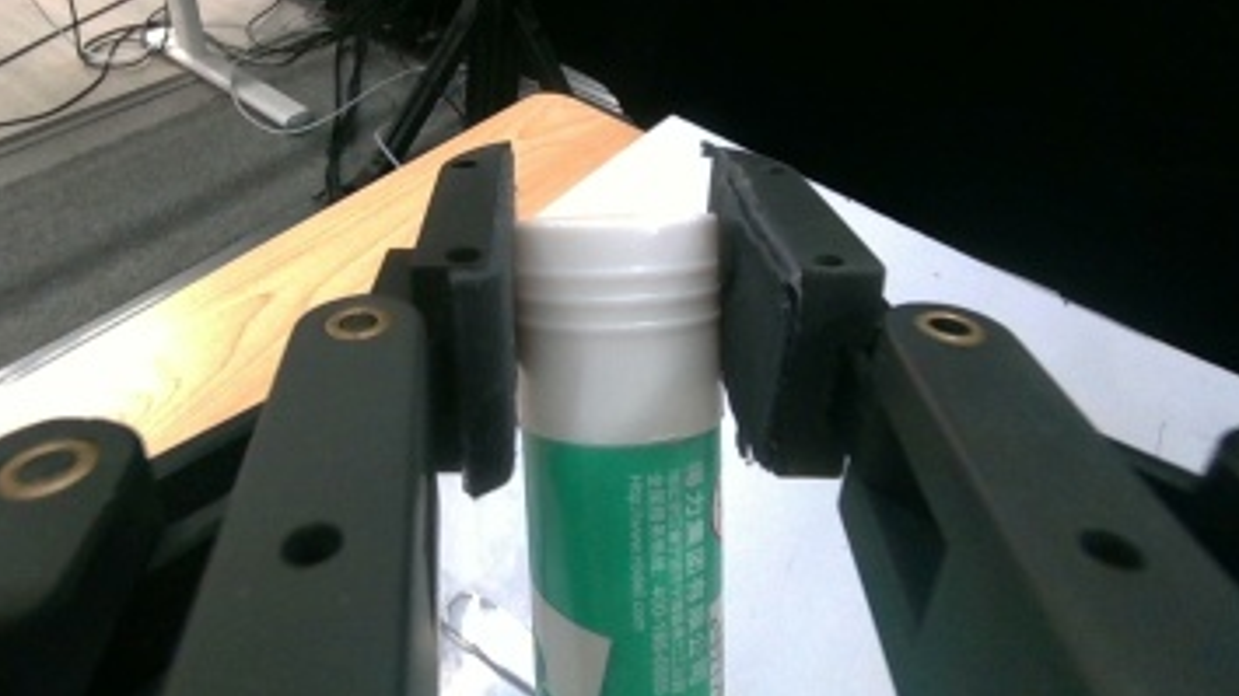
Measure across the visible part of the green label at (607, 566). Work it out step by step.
Real span ≈ 2.6 cm
Edge pixels: (533, 566), (719, 566)
Span in pixels = 719 − 533 = 186 px
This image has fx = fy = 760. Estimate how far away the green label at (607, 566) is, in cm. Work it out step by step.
Distance from the camera = focal length × real span / span in pixels = 760 × 2.6 / 186 = 10.6 cm
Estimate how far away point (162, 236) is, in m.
1.31
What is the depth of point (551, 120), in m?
0.52
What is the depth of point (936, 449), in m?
0.07
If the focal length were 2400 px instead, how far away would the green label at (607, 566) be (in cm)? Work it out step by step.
Distance from the camera = focal length × real span / span in pixels = 2400 × 2.6 / 186 = 33.5 cm
